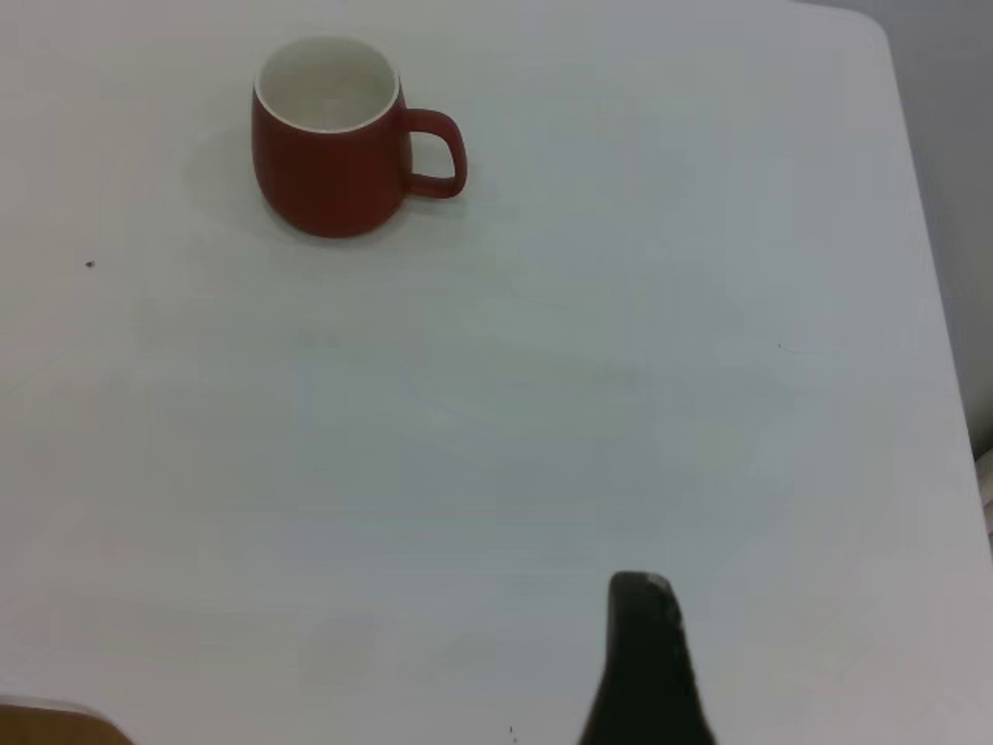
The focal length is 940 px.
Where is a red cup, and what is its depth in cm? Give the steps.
Location: (328, 146)
Edge pixels: (309, 38), (385, 221)
Apparent span = sqrt((385 - 309)^2 + (221 - 38)^2) = 198 px
Actual span ≈ 11.3 cm
Distance = focal length * actual span / apparent span = 940 * 11.3 / 198 = 53.6 cm
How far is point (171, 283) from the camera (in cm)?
55.3
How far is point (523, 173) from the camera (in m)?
0.62
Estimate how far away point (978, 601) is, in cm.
50.4
